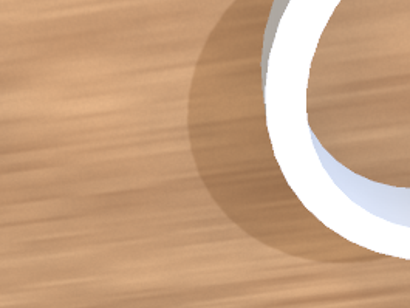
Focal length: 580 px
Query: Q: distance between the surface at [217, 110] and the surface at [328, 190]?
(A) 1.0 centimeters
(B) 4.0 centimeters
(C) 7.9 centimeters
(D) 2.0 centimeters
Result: B
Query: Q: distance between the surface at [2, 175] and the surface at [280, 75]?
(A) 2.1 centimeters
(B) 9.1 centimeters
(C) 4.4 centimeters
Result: B
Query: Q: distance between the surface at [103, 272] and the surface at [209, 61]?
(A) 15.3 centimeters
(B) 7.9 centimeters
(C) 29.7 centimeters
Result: B
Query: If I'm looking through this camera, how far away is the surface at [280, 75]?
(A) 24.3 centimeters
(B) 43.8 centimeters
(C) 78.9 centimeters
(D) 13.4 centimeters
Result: D
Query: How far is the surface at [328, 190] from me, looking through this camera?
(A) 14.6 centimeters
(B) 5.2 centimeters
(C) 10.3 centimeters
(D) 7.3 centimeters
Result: A
